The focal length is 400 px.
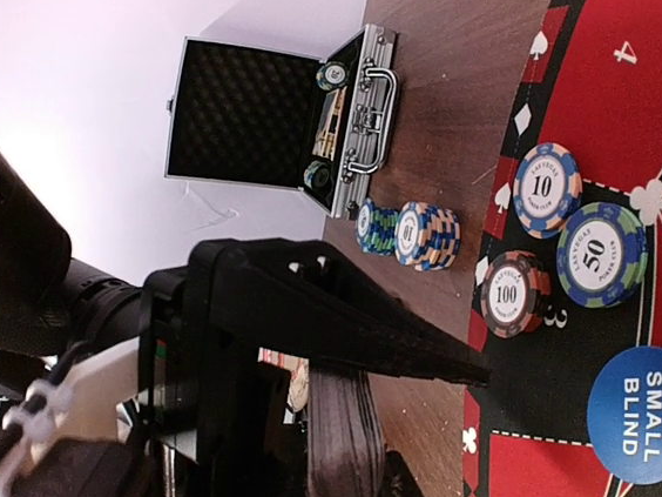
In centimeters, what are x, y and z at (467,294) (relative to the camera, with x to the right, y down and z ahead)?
(7.9, 2.6, 22.1)

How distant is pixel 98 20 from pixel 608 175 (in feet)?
2.140

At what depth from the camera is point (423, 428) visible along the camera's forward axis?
24.5 cm

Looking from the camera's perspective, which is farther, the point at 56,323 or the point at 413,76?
the point at 413,76

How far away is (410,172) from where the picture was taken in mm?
314

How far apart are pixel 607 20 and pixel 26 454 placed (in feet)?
0.795

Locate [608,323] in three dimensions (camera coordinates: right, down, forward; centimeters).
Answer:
(10.3, 2.8, 12.2)

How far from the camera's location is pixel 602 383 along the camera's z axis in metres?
0.116

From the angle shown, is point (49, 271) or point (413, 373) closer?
point (413, 373)

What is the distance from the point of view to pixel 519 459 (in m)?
0.153

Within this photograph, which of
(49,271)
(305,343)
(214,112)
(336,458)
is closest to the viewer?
(336,458)

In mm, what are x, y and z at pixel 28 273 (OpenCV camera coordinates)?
(-110, 9, 117)

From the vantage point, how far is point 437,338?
10.9 centimetres

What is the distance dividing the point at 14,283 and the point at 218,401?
8.6cm

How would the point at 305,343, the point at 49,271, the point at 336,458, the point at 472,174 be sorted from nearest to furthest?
the point at 336,458 < the point at 305,343 < the point at 49,271 < the point at 472,174

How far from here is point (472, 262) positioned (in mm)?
221

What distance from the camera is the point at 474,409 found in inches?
7.65

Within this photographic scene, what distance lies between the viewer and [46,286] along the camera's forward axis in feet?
0.412

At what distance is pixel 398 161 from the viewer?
0.339 metres

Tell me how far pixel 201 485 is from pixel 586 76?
229mm

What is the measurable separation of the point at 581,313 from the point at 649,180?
0.193ft

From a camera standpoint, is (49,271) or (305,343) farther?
(49,271)
